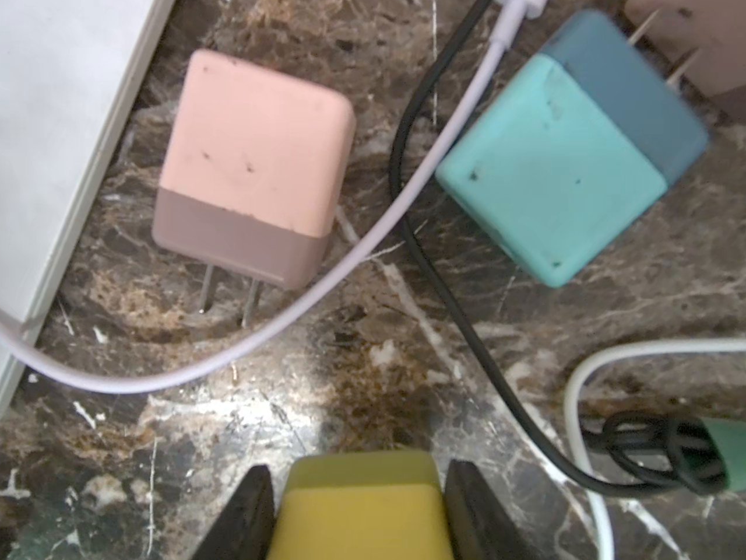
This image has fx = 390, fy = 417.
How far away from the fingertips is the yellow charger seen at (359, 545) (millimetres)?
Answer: 18 millimeters
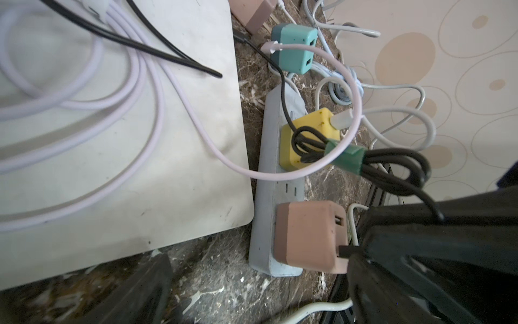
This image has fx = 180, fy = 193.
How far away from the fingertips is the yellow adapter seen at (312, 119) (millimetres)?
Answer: 108 millimeters
